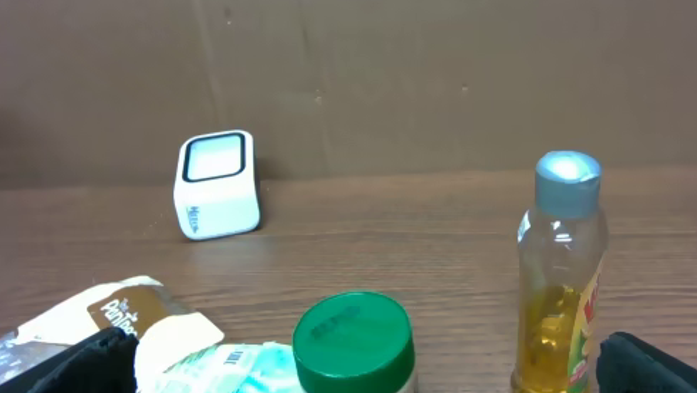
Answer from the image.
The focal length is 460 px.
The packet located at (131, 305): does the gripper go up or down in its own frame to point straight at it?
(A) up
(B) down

(B)

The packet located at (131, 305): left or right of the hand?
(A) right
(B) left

(B)

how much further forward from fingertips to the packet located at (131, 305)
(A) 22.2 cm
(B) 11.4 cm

(A)

